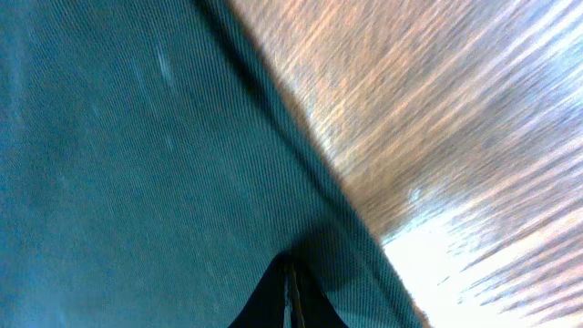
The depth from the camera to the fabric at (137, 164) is 97 mm.
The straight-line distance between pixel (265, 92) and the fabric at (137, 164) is 53 mm.
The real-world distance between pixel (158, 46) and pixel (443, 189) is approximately 81 mm.
